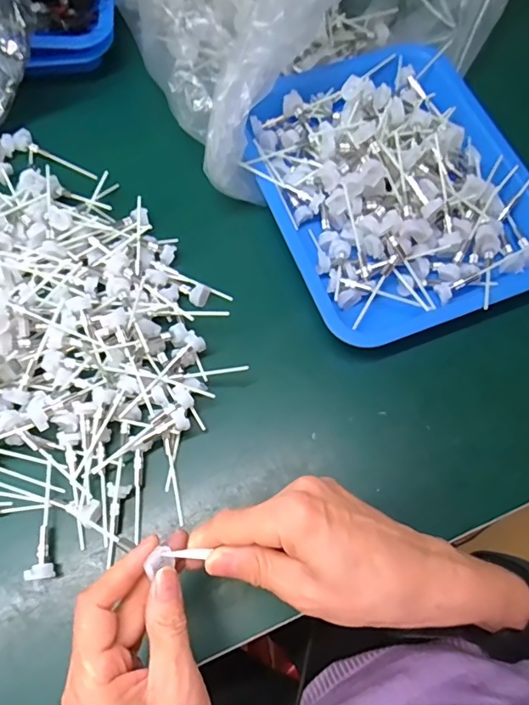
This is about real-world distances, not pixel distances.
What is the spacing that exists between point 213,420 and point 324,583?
176 mm

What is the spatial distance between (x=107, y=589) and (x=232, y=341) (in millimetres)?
227

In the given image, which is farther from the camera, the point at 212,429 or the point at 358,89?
the point at 358,89

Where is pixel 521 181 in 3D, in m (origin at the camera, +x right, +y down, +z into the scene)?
(0.226, -0.148, 0.447)

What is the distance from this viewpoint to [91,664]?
217mm

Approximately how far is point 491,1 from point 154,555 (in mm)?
589

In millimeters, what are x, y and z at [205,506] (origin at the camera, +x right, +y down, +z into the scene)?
(-43, 115, 354)

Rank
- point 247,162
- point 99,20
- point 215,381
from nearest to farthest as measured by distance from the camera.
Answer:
point 215,381, point 247,162, point 99,20

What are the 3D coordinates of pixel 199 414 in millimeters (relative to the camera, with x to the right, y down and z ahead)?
(-51, 49, 378)

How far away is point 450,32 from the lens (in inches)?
20.39

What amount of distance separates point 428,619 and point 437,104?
0.47 metres

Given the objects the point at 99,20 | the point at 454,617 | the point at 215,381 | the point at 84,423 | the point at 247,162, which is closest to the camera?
the point at 454,617

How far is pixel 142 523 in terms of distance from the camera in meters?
0.35

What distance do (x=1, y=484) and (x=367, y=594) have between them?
0.28 metres

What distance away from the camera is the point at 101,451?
364 mm

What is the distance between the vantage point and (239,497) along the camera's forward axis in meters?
0.36

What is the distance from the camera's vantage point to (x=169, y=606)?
0.25 meters

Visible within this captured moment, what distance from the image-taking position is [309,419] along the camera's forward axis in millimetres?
381

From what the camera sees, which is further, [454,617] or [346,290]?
[346,290]

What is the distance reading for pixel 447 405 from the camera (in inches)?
15.26

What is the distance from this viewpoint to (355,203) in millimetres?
420

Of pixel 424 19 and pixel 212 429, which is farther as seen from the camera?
pixel 424 19

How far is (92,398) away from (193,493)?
104mm
